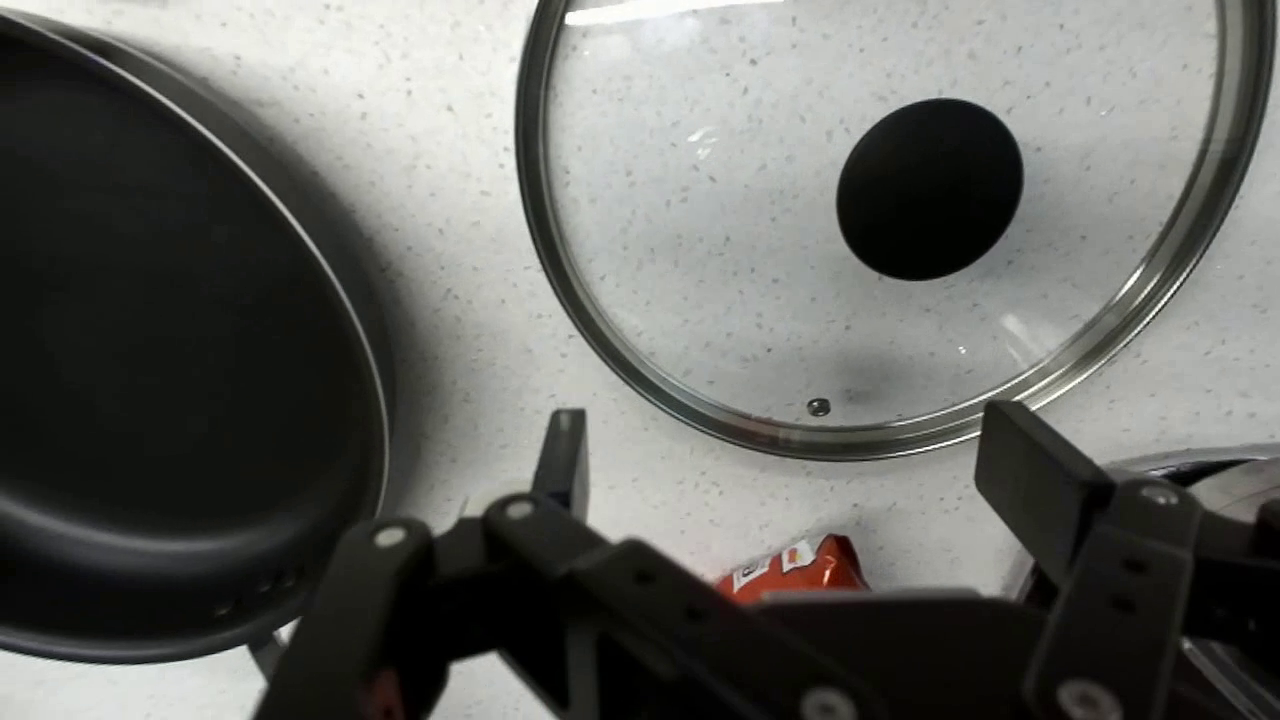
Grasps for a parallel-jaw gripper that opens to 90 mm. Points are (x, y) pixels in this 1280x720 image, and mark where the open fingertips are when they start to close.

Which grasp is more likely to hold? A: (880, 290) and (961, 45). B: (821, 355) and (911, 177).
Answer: A

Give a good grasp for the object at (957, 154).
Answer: [[826, 261], [985, 74]]

